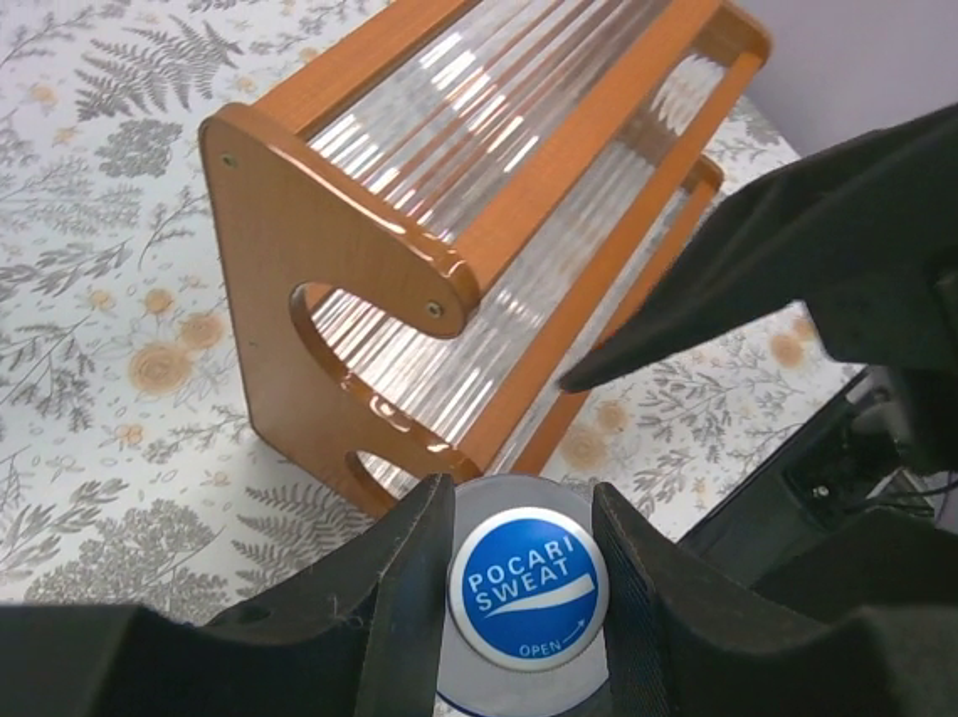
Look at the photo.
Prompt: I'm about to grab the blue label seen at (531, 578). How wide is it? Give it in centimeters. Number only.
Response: 2.4

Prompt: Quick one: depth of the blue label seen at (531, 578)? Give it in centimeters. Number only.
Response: 11.7

